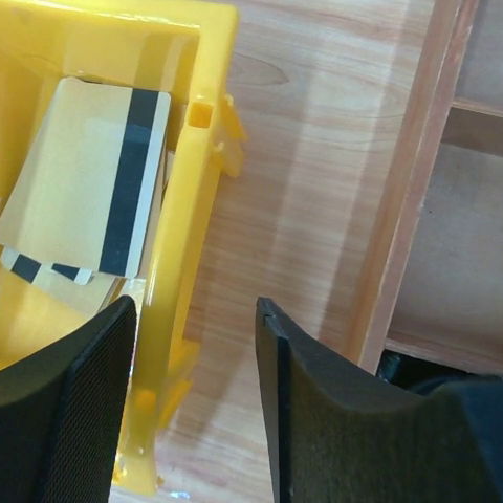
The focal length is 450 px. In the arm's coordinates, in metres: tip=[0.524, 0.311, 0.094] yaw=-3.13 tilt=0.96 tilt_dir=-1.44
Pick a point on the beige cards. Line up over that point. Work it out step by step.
Beige cards: pixel (88, 189)
Spot straight below the gripper: (224, 301)
Gap right in the picture ≈ -0.059 m
Gap up in the picture ≈ 0.052 m
Picture right, in the arm's axes = (cos(yaw), sin(yaw)) = (cos(-3.13), sin(-3.13)) = (-1.000, -0.012)
Picture up, in the arm's axes = (-sin(yaw), cos(yaw)) = (0.012, -1.000)
Move = gap right * picture right + gap up * picture up = -0.059 * (-1.000, -0.012) + 0.052 * (0.012, -1.000) = (0.060, -0.051) m
Goal = tip + move = (0.524, 0.311) + (0.060, -0.051) = (0.584, 0.260) m
Distance to move = sqrt(0.060^2 + (-0.051)^2) = 0.079 m
Lined up to begin with (within 0.02 m)? 0.079 >= 0.02, so no
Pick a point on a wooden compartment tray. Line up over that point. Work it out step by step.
Wooden compartment tray: pixel (413, 189)
Spot straight below the gripper: (224, 301)
Gap right in the picture ≈ 0.073 m
Gap up in the picture ≈ 0.041 m
Picture right, in the arm's axes = (cos(yaw), sin(yaw)) = (cos(-3.13), sin(-3.13)) = (-1.000, -0.012)
Picture up, in the arm's axes = (-sin(yaw), cos(yaw)) = (0.012, -1.000)
Move = gap right * picture right + gap up * picture up = 0.073 * (-1.000, -0.012) + 0.041 * (0.012, -1.000) = (-0.073, -0.042) m
Goal = tip + move = (0.524, 0.311) + (-0.073, -0.042) = (0.451, 0.269) m
Distance to move = sqrt((-0.073)^2 + (-0.042)^2) = 0.084 m
Lined up to begin with (within 0.02 m)? 0.084 >= 0.02, so no
